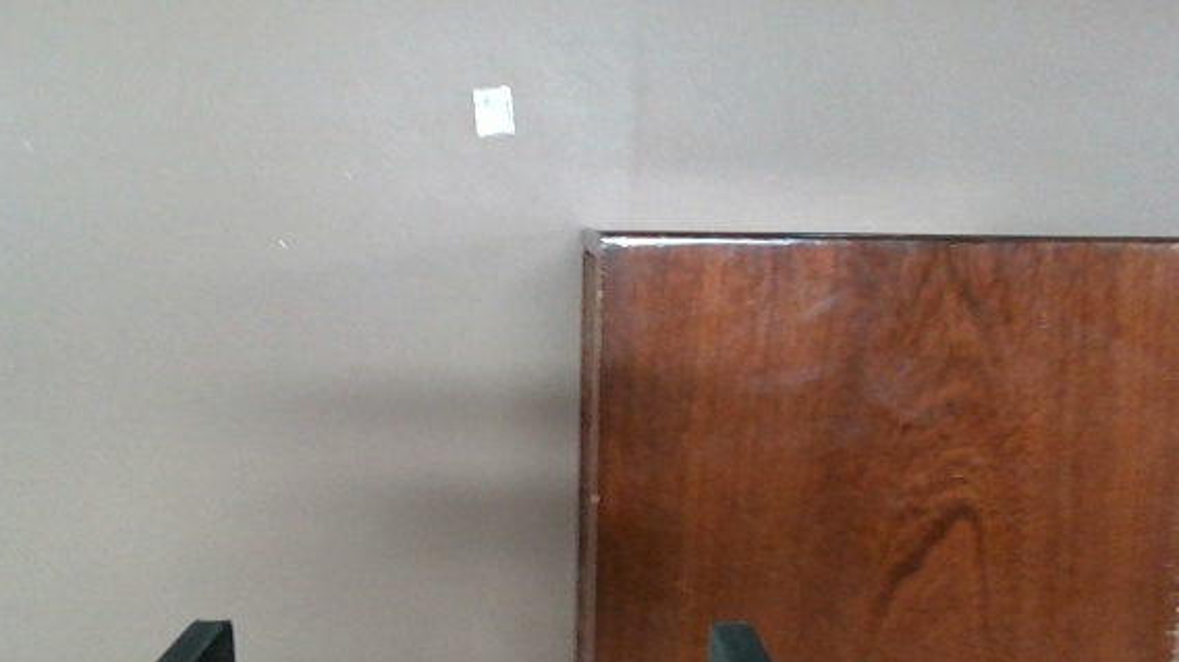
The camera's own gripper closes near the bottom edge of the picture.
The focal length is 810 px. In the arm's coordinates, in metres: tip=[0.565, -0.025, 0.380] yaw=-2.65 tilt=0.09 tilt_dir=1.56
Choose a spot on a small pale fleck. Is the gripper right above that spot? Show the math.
Small pale fleck: at (497, 111)
Where the gripper would land: (530, 338)
Offset right in the image ≈ -0.020 m
Offset up in the image ≈ 0.151 m
Image right, in the arm's axes = (cos(yaw), sin(yaw)) = (cos(-2.65), sin(-2.65)) = (-0.882, -0.472)
Image up, in the arm's axes = (-sin(yaw), cos(yaw)) = (0.472, -0.882)
Move = offset right · image right + offset up · image up = -0.020 · (-0.882, -0.472) + 0.151 · (0.472, -0.882) = (0.089, -0.124) m
Target = tip + move = (0.565, -0.025) + (0.089, -0.124) = (0.654, -0.149) m
Length of the move = √(0.089² + (-0.124)²) = 0.153 m
Lined up (within 0.02 m)? 0.153 ≥ 0.02, so no
